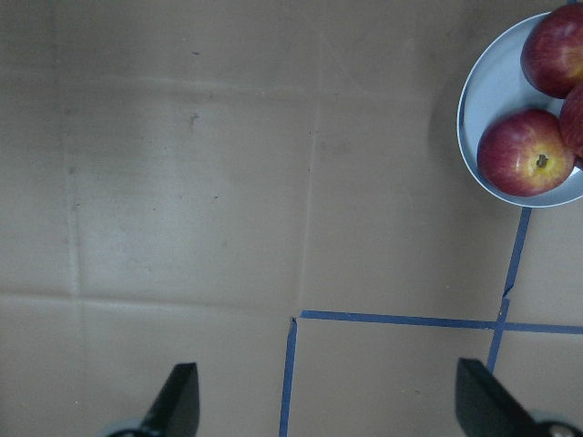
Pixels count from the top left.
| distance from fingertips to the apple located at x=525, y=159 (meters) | 0.297 |
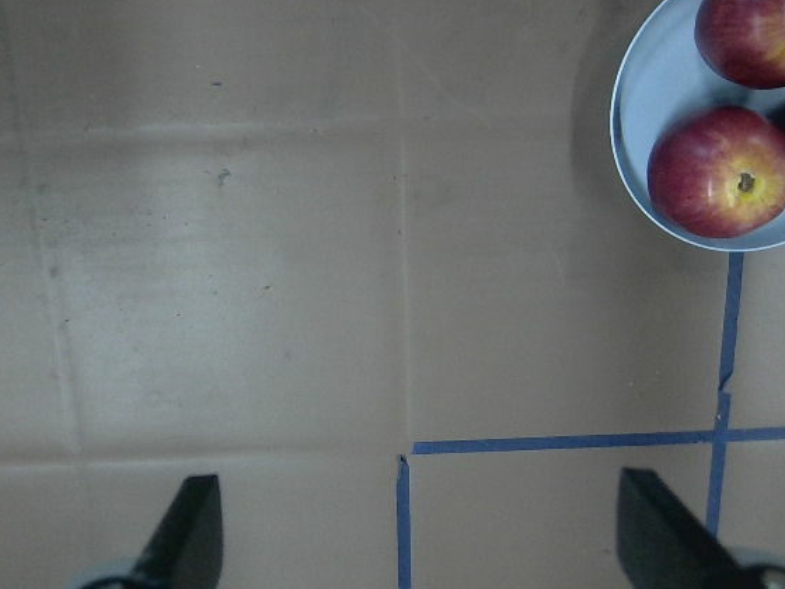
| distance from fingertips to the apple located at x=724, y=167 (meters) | 0.303 |
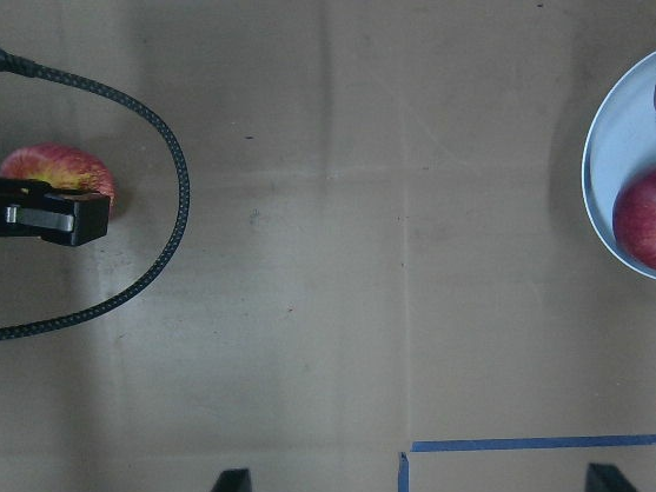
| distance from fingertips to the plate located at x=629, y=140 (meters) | 0.358 |
